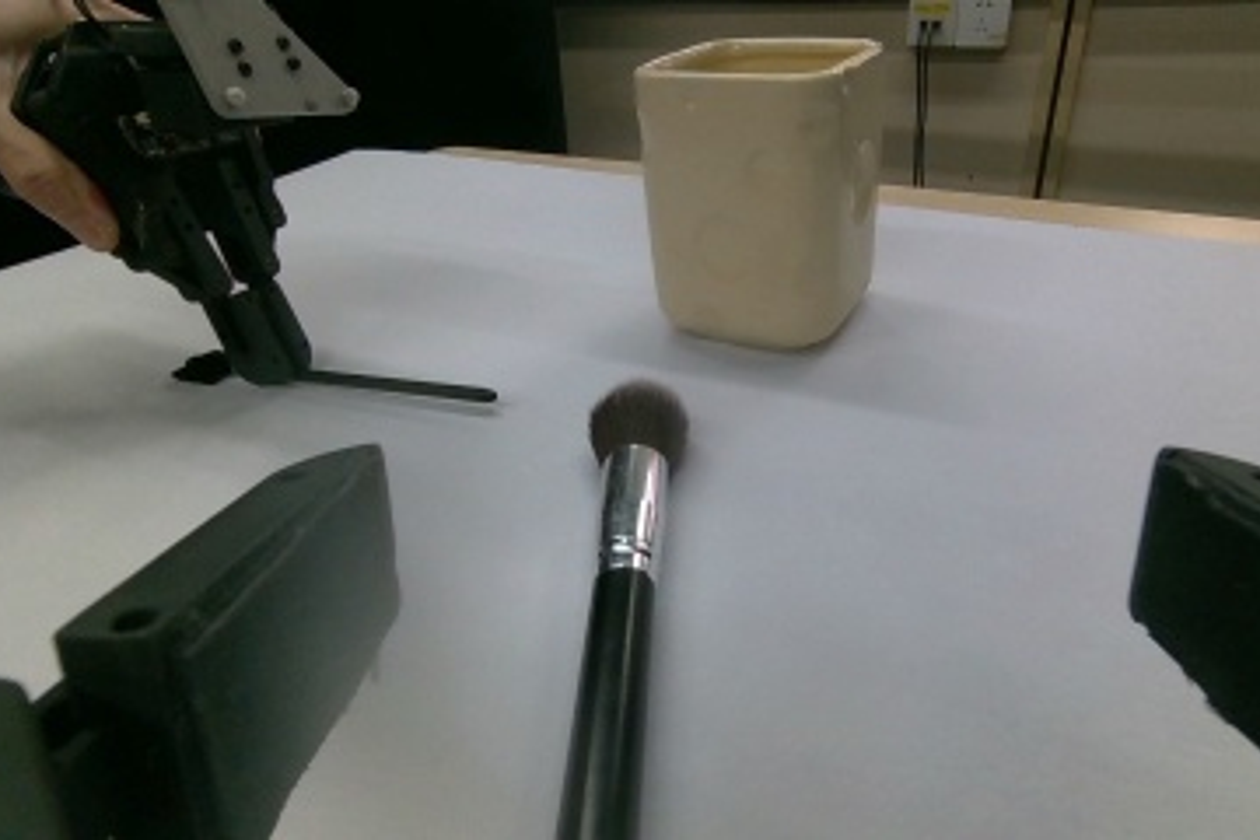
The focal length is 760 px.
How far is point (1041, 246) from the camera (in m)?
0.390
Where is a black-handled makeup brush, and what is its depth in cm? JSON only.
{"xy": [638, 421], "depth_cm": 24.2}
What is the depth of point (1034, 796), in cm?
15.7
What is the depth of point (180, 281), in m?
0.292
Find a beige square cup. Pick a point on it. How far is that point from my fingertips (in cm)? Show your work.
Where the fingertips would meet: at (751, 462), depth ≈ 11.2 cm
Beige square cup: at (757, 106), depth ≈ 26.0 cm
Forward = object depth - fingertip depth = 26.0 - 11.2 = 14.8 cm
Right of the fingertips ≈ 1.4 cm
Down from the fingertips ≈ -11.3 cm
Straight-line distance = √(forward² + right² + down²) = √(14.8² + 1.4² + (-11.3)²) = 18.7 cm
